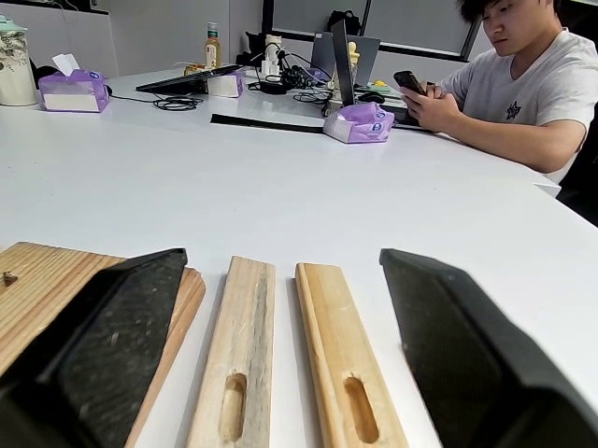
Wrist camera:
the point at (467, 80) z distance from camera: 91.2 cm.
the point at (353, 218) distance from viewpoint: 32.6 cm.
more remote of the point at (124, 370) and the point at (540, 106): The point at (540, 106).
the point at (183, 205) distance from lens: 30.9 cm.
the point at (17, 272) camera range: 17.8 cm.
